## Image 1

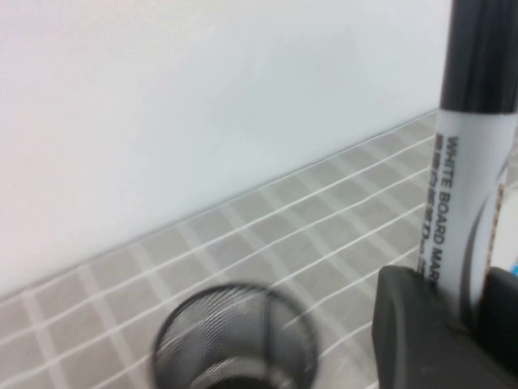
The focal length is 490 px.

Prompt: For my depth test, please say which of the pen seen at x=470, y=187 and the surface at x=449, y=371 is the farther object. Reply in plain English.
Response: Of the pen seen at x=470, y=187 and the surface at x=449, y=371, the camera is farther from the pen seen at x=470, y=187.

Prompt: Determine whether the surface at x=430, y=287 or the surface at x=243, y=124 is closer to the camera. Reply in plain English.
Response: Between the surface at x=430, y=287 and the surface at x=243, y=124, the one closer to the camera is the surface at x=430, y=287.

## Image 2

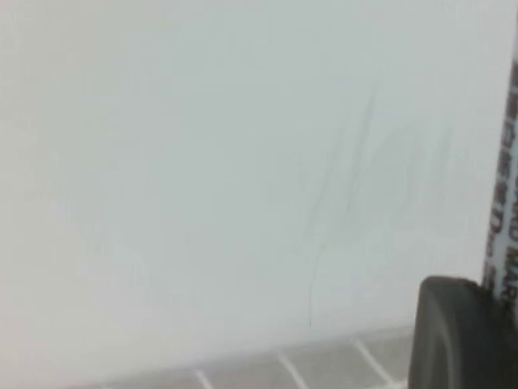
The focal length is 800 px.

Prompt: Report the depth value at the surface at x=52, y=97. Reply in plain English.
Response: By my estimate, the surface at x=52, y=97 is 333 millimeters from the camera.

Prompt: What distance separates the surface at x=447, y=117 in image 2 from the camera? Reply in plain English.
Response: The camera's distance to the surface at x=447, y=117 in image 2 comes out to 436 millimeters.

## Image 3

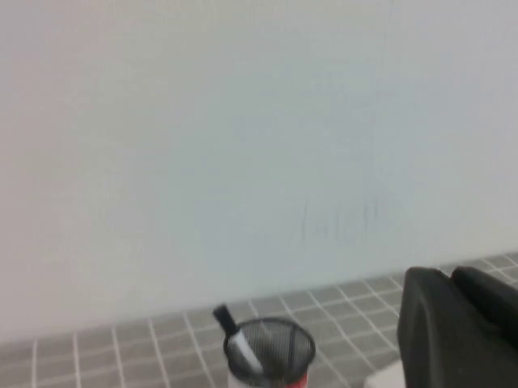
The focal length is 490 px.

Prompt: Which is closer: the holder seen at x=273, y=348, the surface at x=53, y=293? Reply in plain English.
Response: Of the surface at x=53, y=293 and the holder seen at x=273, y=348, the one nearer the lens is the holder seen at x=273, y=348.

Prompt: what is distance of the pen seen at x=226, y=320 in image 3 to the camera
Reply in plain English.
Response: The pen seen at x=226, y=320 in image 3 is at a depth of 496 millimeters.

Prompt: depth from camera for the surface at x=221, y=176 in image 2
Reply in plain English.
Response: The surface at x=221, y=176 in image 2 sits 388 millimeters from the camera.

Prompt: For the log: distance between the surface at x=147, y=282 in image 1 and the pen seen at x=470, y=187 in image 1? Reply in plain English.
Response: The straight-line distance between the surface at x=147, y=282 in image 1 and the pen seen at x=470, y=187 in image 1 is 389 millimeters.

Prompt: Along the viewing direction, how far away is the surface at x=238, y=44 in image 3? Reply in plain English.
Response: The distance between the lens and the surface at x=238, y=44 in image 3 is 573 millimeters.

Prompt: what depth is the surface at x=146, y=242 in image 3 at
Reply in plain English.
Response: From where the picture was taken, the surface at x=146, y=242 in image 3 is about 647 millimeters away.

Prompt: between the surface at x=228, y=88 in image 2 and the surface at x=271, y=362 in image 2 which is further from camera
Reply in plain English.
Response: Between the surface at x=228, y=88 in image 2 and the surface at x=271, y=362 in image 2, the one lying at greater depth is the surface at x=271, y=362 in image 2.

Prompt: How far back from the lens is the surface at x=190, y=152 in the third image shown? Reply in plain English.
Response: From the lens, the surface at x=190, y=152 in the third image shown is about 613 millimeters away.

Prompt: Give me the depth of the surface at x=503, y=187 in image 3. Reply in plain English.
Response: The z-distance from the camera to the surface at x=503, y=187 in image 3 is 820 millimeters.

